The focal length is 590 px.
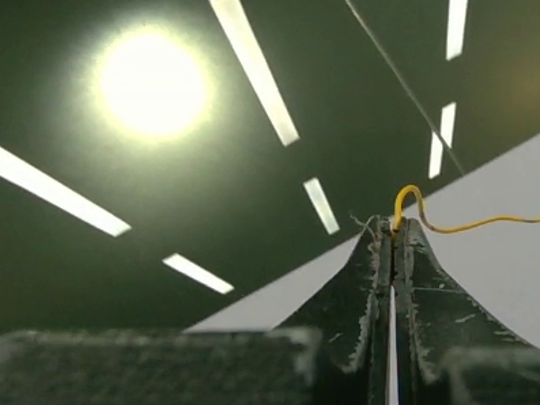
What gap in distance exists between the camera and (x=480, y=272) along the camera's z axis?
72.1 centimetres

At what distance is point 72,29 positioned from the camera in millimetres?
963

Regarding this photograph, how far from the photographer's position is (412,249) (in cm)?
11.7

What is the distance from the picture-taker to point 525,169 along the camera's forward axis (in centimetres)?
74.3

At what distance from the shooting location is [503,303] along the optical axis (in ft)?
2.307
